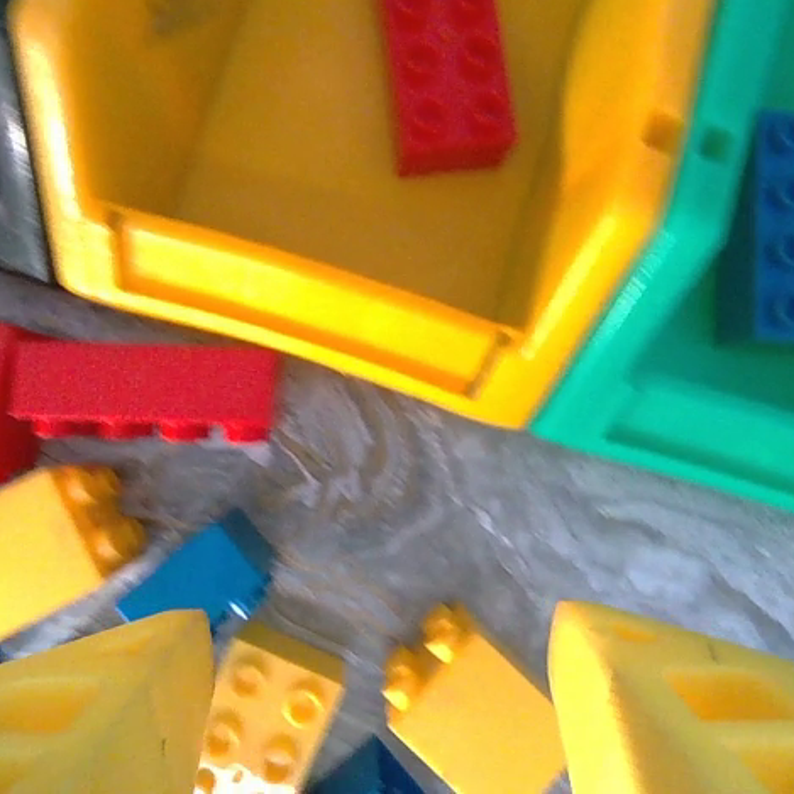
Imagine wiping the image blank with a sideways stroke beginning at the right border. Does the yellow lego near (x=2, y=564) vanish ahead of the centre point? Format: JSON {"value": "no"}
Rotate the picture so its left edge becomes the top. Is the yellow lego near (x=2, y=564) now below or above the yellow brick near (x=280, y=684)? Format: JSON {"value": "above"}
